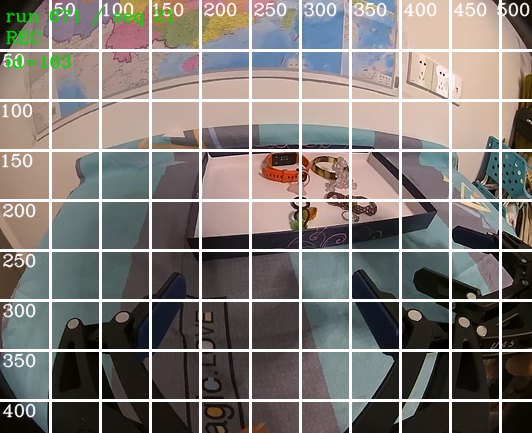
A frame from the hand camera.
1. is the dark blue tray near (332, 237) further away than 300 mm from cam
no
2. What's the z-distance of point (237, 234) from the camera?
212 mm
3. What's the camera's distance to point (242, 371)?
113 mm
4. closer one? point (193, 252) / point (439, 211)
point (193, 252)
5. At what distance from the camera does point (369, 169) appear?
326 mm
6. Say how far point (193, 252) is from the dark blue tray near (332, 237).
132 mm
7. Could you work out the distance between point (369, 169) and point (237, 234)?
261 mm
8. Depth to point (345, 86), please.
327 mm
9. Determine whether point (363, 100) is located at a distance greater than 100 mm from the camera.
yes
